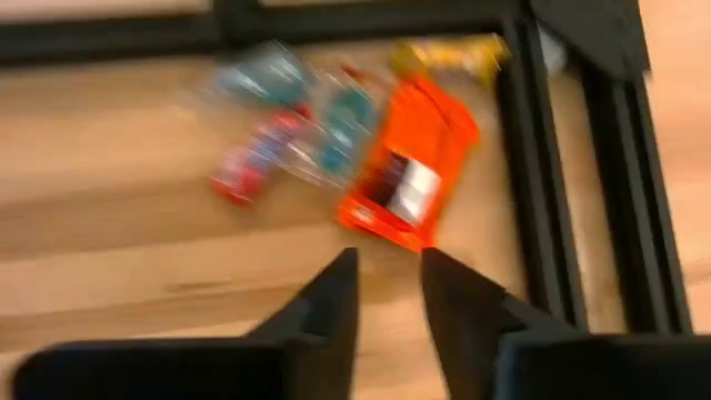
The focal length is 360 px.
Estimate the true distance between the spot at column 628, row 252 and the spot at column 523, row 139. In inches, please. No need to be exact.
3 inches.
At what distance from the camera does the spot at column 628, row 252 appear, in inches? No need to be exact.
8 inches.
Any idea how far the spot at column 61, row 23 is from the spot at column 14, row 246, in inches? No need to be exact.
4 inches.
